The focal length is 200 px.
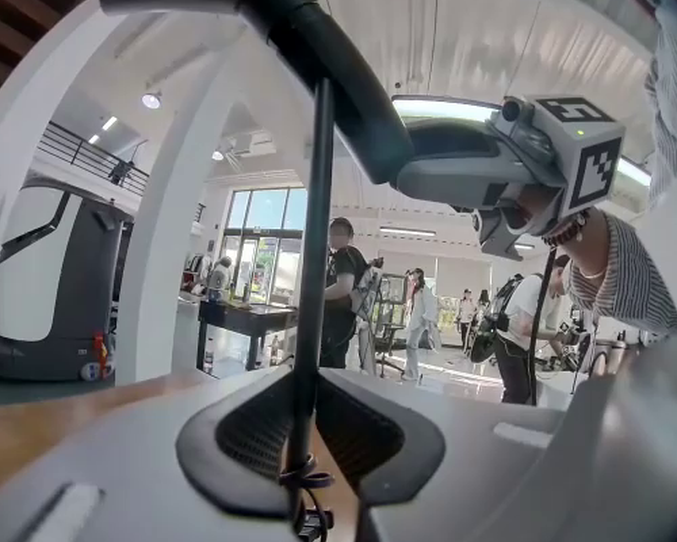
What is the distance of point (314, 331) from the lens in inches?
3.74

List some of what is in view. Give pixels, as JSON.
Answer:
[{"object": "dark cord", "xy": [306, 480]}]

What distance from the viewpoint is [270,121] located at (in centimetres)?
175.1

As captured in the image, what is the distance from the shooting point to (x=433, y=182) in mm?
122

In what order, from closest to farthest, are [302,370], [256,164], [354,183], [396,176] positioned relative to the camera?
[302,370], [396,176], [354,183], [256,164]

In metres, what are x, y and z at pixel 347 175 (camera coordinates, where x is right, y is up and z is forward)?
(0.165, 1.474, 3.015)

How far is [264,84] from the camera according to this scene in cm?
136.3

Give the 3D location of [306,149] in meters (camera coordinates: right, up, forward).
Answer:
(-0.371, 1.575, 2.393)

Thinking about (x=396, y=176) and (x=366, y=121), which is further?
(x=396, y=176)

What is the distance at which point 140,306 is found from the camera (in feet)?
2.01

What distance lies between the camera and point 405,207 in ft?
12.54

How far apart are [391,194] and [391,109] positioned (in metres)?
3.63

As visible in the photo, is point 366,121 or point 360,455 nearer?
point 360,455

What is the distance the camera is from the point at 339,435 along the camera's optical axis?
0.08 m

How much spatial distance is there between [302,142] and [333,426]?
2.82 meters

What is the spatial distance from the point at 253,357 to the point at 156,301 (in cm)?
66.2

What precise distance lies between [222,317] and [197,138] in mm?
1062

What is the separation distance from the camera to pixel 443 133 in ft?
0.39
